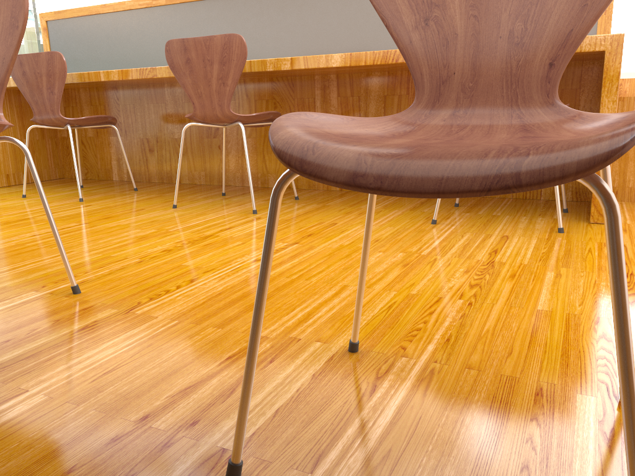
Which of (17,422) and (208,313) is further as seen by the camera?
(208,313)

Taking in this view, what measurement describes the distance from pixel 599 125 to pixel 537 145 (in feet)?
0.63

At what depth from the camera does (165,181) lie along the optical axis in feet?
10.6

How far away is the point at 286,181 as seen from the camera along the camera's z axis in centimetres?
55

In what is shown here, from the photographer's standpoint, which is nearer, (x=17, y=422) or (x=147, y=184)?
(x=17, y=422)

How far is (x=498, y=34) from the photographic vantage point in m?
0.71

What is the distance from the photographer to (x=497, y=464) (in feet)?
2.08

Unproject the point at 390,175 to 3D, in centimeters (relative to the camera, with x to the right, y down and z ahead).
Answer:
(6, -5, 48)

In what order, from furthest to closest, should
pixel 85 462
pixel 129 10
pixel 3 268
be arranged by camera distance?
pixel 129 10, pixel 3 268, pixel 85 462

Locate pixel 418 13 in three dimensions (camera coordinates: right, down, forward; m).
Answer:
(0.14, -0.30, 0.74)

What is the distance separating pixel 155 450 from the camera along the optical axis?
676 millimetres

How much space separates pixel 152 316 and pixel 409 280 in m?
0.59

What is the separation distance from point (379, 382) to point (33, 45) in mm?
7725

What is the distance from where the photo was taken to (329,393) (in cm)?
80

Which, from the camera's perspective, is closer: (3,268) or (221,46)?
(3,268)

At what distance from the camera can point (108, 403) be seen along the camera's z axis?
0.79m

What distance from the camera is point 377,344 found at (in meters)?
0.96

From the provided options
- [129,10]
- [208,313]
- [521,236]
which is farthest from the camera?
[129,10]

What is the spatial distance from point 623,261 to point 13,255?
166 cm

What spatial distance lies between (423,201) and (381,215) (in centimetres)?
37

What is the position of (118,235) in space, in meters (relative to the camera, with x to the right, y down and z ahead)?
(-0.67, -0.01, 1.86)

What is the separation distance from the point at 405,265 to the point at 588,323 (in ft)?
1.62

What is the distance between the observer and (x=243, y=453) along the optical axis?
0.66 metres
